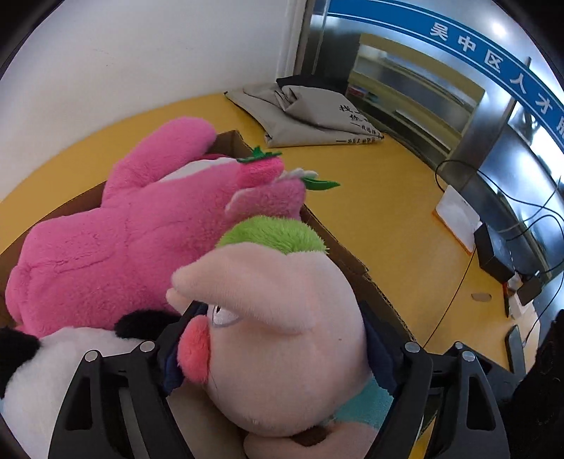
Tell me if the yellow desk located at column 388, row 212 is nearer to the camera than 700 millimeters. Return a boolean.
true
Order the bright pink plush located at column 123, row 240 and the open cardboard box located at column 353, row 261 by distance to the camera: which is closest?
the bright pink plush
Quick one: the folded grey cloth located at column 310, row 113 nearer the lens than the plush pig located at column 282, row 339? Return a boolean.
false
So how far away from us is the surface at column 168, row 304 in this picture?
123 millimeters
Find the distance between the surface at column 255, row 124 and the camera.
428 millimeters
